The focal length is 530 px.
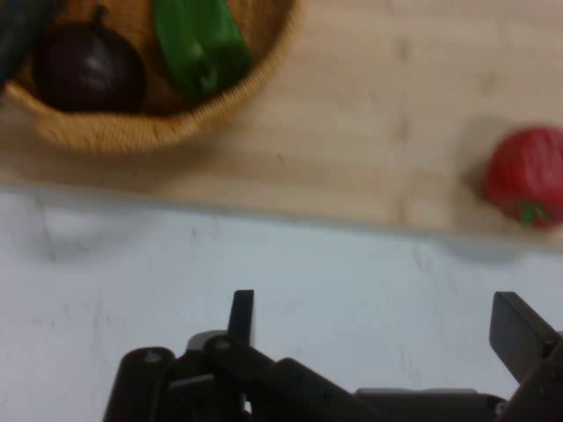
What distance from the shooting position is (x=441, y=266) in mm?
414

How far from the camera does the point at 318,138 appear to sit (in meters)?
0.41

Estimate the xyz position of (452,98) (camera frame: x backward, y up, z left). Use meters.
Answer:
(-0.421, 0.089, -0.134)

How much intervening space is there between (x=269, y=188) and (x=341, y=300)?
0.333 ft

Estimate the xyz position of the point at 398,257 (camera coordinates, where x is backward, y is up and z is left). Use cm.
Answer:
(-41.4, -3.6, -9.1)

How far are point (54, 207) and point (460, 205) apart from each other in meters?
0.31

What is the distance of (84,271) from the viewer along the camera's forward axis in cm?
40.3

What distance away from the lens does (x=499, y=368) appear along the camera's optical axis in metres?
0.40

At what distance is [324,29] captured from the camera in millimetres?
429

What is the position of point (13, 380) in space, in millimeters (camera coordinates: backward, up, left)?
(-384, -122, 192)

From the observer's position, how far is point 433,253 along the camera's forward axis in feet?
1.36

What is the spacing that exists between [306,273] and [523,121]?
0.681ft

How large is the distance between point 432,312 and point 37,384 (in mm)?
294

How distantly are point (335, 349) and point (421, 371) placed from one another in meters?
0.07

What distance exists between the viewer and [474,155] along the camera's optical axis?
0.41 m

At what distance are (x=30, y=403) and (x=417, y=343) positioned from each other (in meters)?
0.28

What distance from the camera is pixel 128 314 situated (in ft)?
1.30

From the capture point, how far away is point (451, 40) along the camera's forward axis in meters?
0.43
